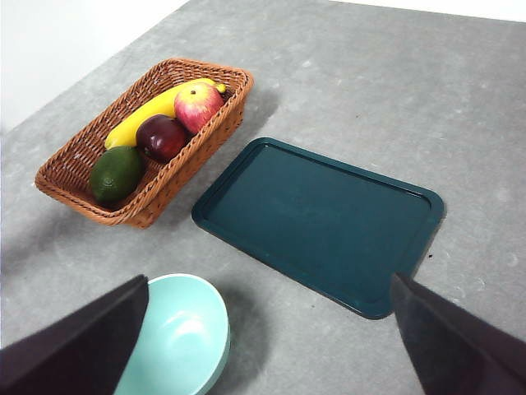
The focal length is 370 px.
To face the red apple located at (197,105) head-on, the hand should translate 9.7 cm to the left and 0.5 cm up.
The arm's lateral step to align the jaws with the avocado located at (114,173) is 19.8 cm to the left.
Measured left/right from the fingertips, the dark purple fruit located at (163,137) sits 14.0 cm to the left.
In this image, the dark teal tray located at (321,223) sits on the gripper's right.
